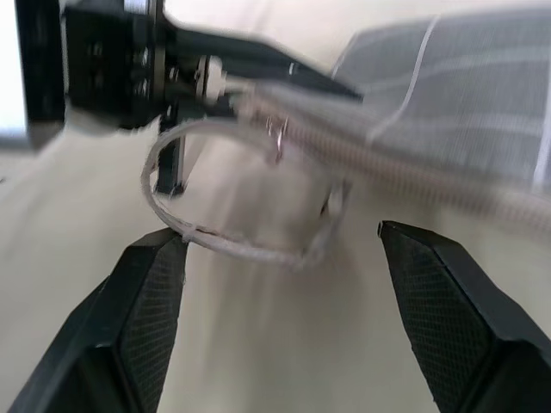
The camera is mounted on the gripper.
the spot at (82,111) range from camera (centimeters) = 11.1
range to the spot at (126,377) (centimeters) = 5.9
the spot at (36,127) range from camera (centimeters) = 8.6
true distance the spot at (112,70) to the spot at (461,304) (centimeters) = 11.6
